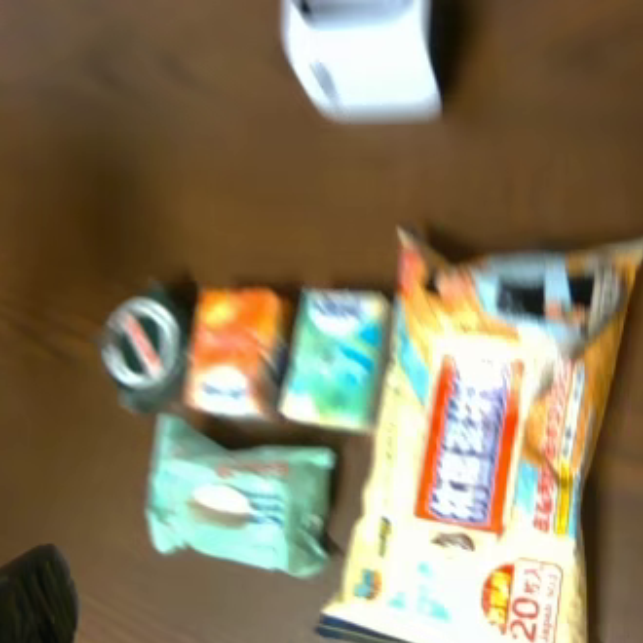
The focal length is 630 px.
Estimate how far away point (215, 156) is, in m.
0.448
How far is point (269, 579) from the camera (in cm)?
36.4
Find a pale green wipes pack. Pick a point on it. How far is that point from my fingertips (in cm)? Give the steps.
Where the fingertips would meet: pixel (374, 580), depth ≈ 9.5 cm
Pale green wipes pack: pixel (236, 499), depth ≈ 33.7 cm
Forward = object depth − fingertip depth = 33.7 − 9.5 = 24.2 cm
Right of the fingertips ≈ -7.4 cm
Down from the fingertips ≈ 4.6 cm
Straight-line distance = √(forward² + right² + down²) = √(24.2² + (-7.4)² + 4.6²) = 25.7 cm
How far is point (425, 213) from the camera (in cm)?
37.8
